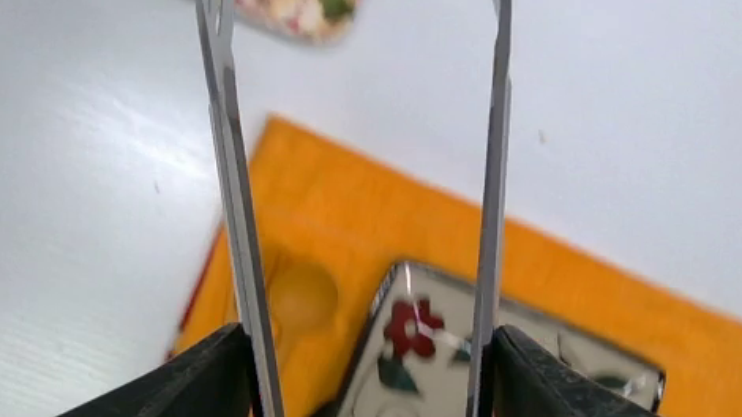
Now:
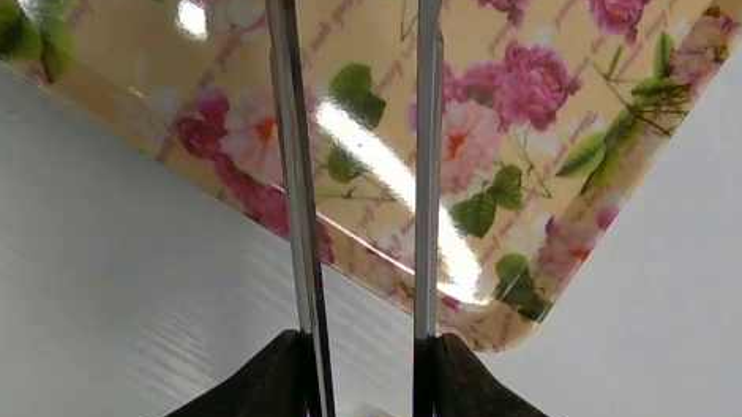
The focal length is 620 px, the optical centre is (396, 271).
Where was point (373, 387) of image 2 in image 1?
[256, 91]
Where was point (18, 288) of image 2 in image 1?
[23, 36]
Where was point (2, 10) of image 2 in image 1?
out of view
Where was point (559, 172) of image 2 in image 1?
out of view
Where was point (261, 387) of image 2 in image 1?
on the gripper
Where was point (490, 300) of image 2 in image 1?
[321, 21]
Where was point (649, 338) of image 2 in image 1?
[476, 46]
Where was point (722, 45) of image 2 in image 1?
out of view
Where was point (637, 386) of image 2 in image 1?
[484, 86]
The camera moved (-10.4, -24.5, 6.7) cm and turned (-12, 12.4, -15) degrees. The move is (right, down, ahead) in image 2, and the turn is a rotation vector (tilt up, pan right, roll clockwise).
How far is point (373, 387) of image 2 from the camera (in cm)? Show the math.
Match in image 1: (256, 91)
Lens distortion: small
Without the rotation = (256, 91) rotated by (12, -12.4, 15) degrees = (166, -136)
Parallax in y = -136 − 387 = -523 px
Pixels from centre = -136 − 271 = -407 px
Depth = (focal length × move down − pixels from centre × move ahead) ÷ parallax = (620 × (-24.5) − (-407) × 6.7) ÷ (-523) = (-15190 − (-2726.9)) ÷ (-523) = -12463.1 ÷ (-523) = 23.8 cm
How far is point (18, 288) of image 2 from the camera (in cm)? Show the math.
Match in image 1: (23, 36)
Lens distortion: small
Without the rotation = (23, 36) rotated by (12, -12.4, 15) degrees = (-141, -336)
Parallax in y = -336 − 288 = -624 px
Pixels from centre = -336 − 271 = -607 px
Depth = (focal length × move down − pixels from centre × move ahead) ÷ parallax = (620 × (-24.5) − (-607) × 6.7) ÷ (-624) = (-15190 − (-4066.9)) ÷ (-624) = -11123.1 ÷ (-624) = 17.8 cm
